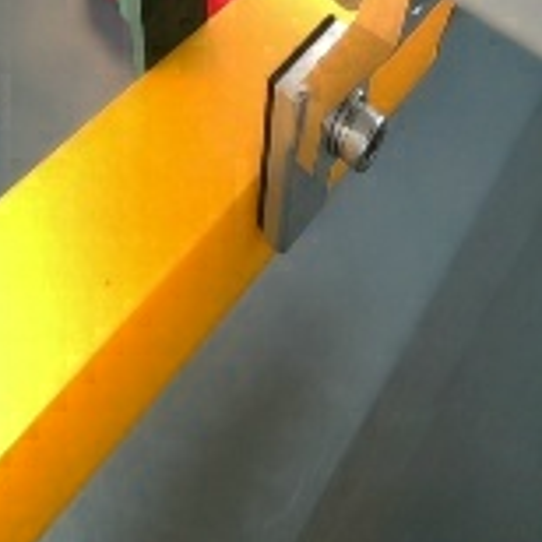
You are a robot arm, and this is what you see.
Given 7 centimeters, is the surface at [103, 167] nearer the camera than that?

No

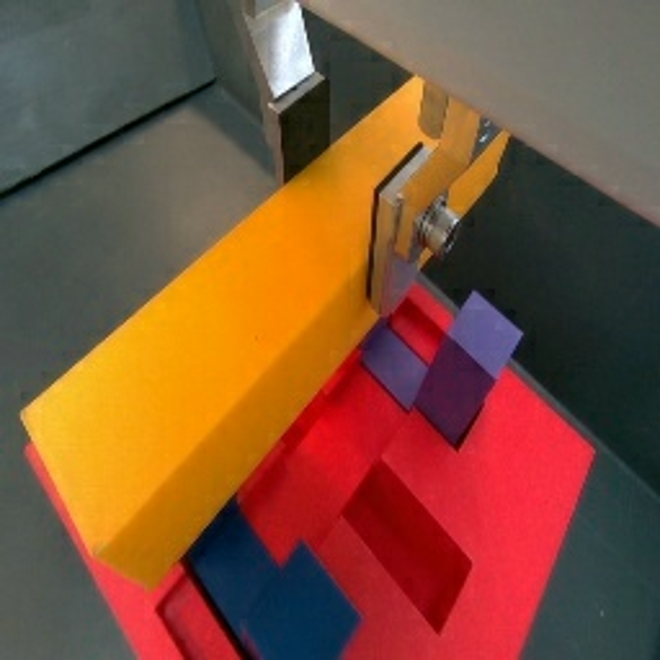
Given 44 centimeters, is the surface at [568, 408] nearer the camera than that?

Yes

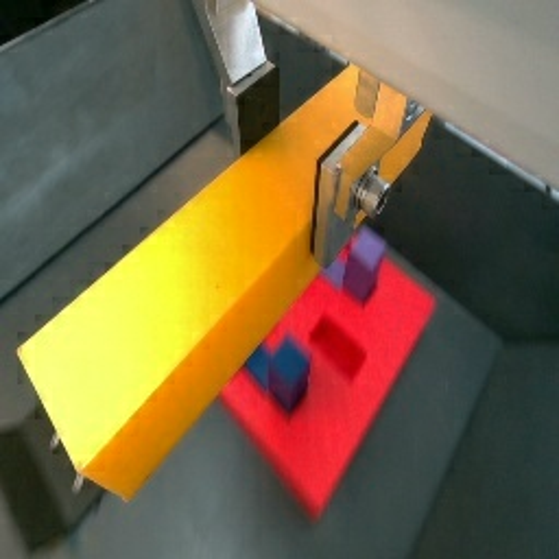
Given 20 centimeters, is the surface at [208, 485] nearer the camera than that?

No

